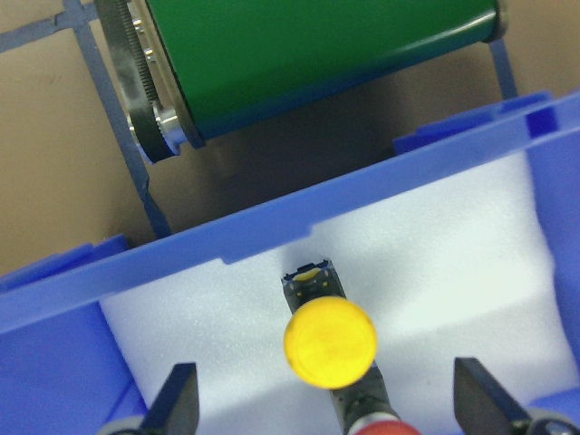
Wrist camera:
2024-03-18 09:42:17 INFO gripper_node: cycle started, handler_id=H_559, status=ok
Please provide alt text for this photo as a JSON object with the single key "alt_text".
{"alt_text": "View from above of a blue bin with a white base, holding a dark strip-like object with yellow and red parts, beside a green conveyor belt."}
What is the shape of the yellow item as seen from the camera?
Round, like a disc
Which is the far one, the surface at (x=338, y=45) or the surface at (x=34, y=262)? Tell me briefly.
I think the surface at (x=34, y=262).
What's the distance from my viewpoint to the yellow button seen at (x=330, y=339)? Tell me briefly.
16.8 centimetres or so.
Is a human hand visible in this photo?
No, there is no human hand in view.
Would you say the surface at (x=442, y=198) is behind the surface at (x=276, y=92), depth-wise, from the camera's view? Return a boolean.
true
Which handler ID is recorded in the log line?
H_559
